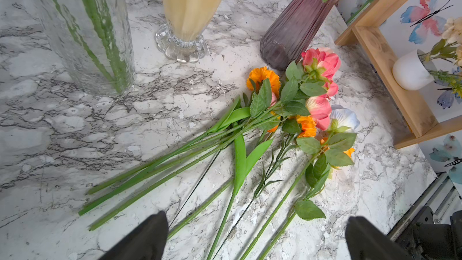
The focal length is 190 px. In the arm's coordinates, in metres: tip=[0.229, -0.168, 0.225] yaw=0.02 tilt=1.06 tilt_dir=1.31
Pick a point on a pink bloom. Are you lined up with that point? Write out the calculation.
Pink bloom: pixel (317, 104)
Spot straight below the gripper: (187, 231)
Error right in the image ≈ 0.195 m
Error up in the image ≈ 0.196 m
Image right, in the arm's axes = (cos(yaw), sin(yaw)) = (cos(0.02), sin(0.02)) = (1.000, 0.020)
Image up, in the arm's axes = (-sin(yaw), cos(yaw)) = (-0.020, 1.000)
Move = error right · image right + error up · image up = 0.195 · (1.000, 0.020) + 0.196 · (-0.020, 1.000) = (0.191, 0.200) m
Goal = tip + move = (0.229, -0.168) + (0.191, 0.200) = (0.420, 0.032) m
Length of the move = √(0.191² + 0.200²) = 0.277 m
Lined up (within 0.02 m)? 0.277 ≥ 0.02, so no
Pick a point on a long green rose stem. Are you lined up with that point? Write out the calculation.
Long green rose stem: pixel (300, 176)
Spot straight below the gripper: (187, 231)
Error right in the image ≈ 0.188 m
Error up in the image ≈ 0.084 m
Image right, in the arm's axes = (cos(yaw), sin(yaw)) = (cos(0.02), sin(0.02)) = (1.000, 0.020)
Image up, in the arm's axes = (-sin(yaw), cos(yaw)) = (-0.020, 1.000)
Move = error right · image right + error up · image up = 0.188 · (1.000, 0.020) + 0.084 · (-0.020, 1.000) = (0.186, 0.088) m
Goal = tip + move = (0.229, -0.168) + (0.186, 0.088) = (0.415, -0.080) m
Length of the move = √(0.186² + 0.088²) = 0.206 m
Lined up (within 0.02 m)? 0.206 ≥ 0.02, so no
